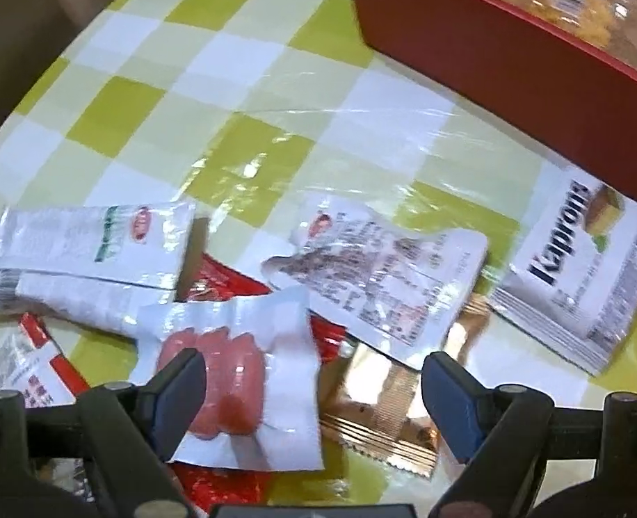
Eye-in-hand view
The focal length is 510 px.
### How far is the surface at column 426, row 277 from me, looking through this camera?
Roughly 20.9 cm.

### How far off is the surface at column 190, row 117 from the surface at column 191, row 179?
Approximately 4.5 cm.

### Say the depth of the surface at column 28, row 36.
Its depth is about 34.3 cm.

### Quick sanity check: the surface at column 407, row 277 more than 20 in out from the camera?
No.

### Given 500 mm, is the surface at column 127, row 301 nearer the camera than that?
Yes.

